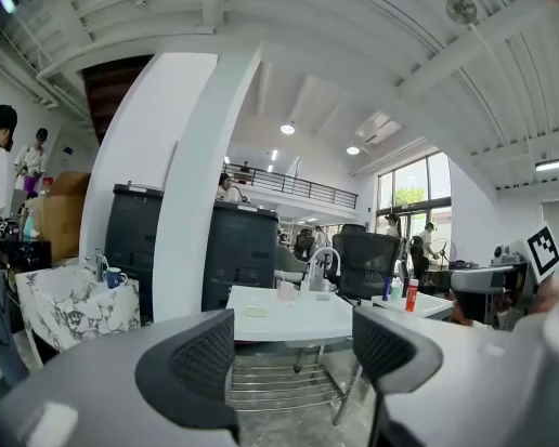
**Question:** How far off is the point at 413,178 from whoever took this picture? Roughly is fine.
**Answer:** 16ft

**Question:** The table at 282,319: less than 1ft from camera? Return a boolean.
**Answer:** False

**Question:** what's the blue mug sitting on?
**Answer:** It's on the marble-patterned sink unit at the left.

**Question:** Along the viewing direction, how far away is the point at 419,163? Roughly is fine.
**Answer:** 15ft

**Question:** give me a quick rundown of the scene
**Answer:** It's a bright, white-walled workshop or office with a high ceiling, seen through a wide-angle lens with dark gripper jaws at the bottom. There are desks, black office chairs and large dark containers around the room, and several people are in the background. Big windows let in daylight on the right.

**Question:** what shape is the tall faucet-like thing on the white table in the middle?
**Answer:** It's a thin stem that curves over at the top like an upside-down U.

